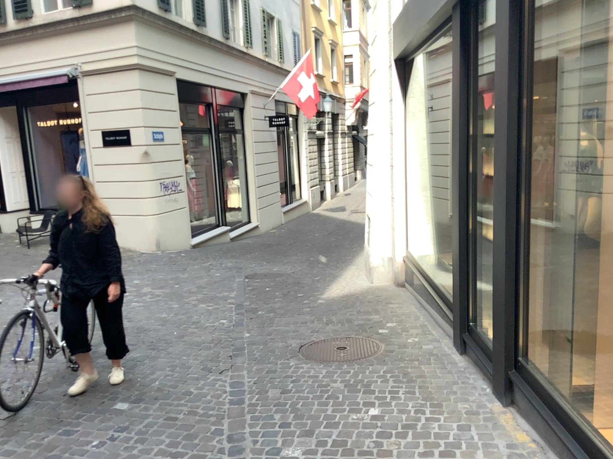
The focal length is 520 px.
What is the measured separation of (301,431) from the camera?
3.10 meters

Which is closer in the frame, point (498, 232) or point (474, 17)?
point (498, 232)

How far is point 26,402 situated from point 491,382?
124 inches

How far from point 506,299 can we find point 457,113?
1.58m

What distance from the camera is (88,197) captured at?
3.78m

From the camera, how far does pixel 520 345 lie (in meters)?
3.15

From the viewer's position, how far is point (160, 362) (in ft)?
14.5

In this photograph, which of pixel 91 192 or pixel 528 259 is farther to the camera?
pixel 91 192

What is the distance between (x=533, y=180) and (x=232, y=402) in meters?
2.42

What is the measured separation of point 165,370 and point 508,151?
3.08 m

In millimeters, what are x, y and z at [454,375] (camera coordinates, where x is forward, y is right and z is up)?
(3799, 1069, -1057)

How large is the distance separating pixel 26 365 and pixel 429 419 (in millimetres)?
3226

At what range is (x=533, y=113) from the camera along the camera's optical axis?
3.01 meters

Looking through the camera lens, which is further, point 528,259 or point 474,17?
point 474,17

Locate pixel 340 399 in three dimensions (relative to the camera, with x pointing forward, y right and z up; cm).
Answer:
(351, 23, -114)

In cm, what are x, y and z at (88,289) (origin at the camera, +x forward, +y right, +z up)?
(378, -158, -43)

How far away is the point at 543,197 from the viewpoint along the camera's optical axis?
10.2 ft

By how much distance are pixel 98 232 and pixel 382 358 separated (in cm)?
243

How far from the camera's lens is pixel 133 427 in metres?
3.25

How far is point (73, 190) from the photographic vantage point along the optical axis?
377cm

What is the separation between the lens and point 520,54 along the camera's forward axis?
9.50 feet
